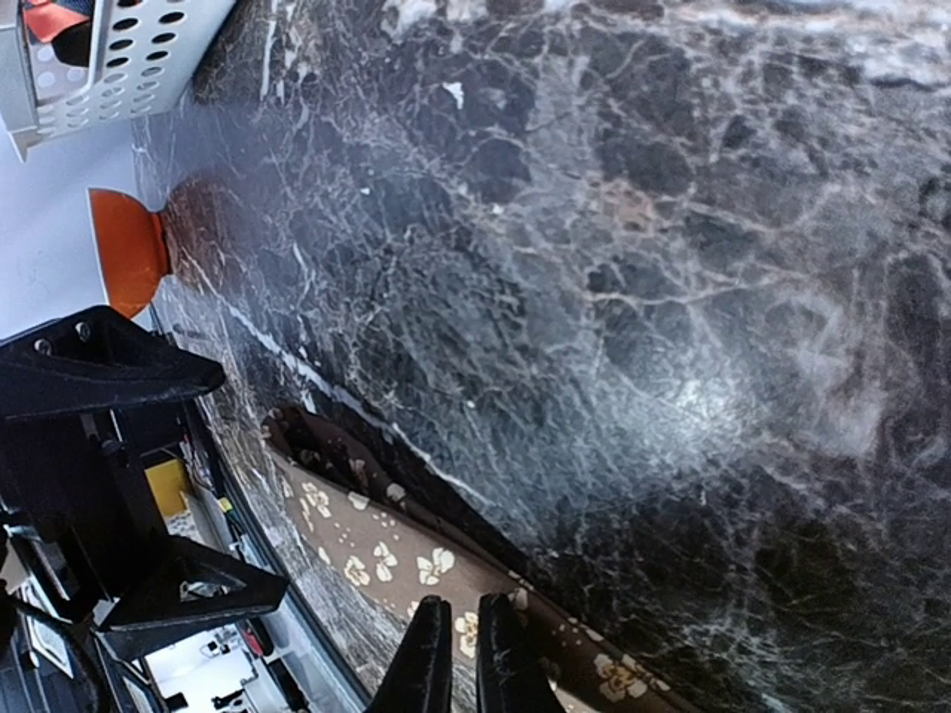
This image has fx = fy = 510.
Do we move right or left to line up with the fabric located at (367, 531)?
left
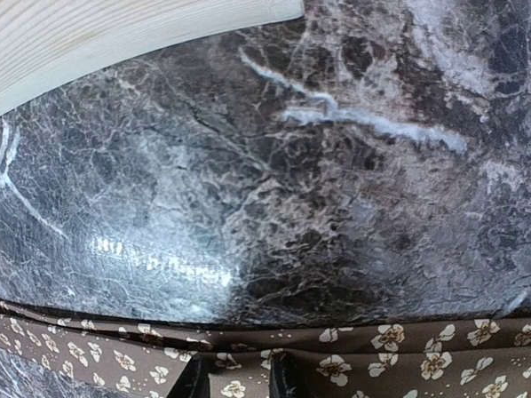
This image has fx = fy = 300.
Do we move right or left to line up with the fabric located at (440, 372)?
right
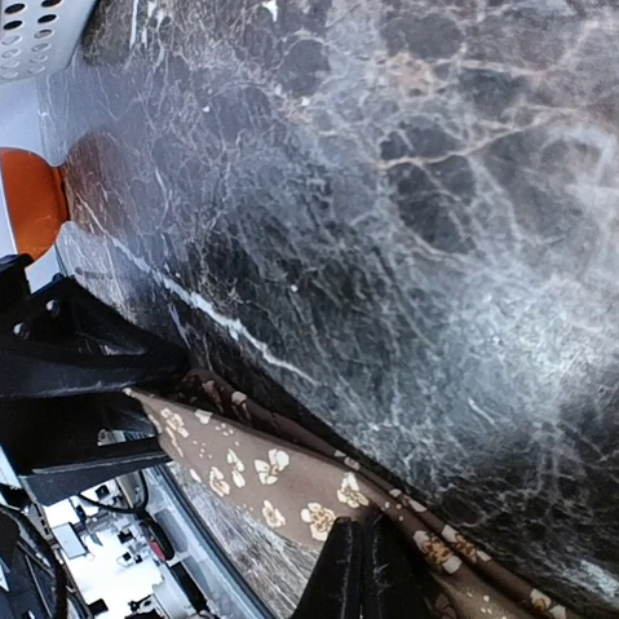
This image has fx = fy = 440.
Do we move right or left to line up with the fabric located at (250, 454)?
left
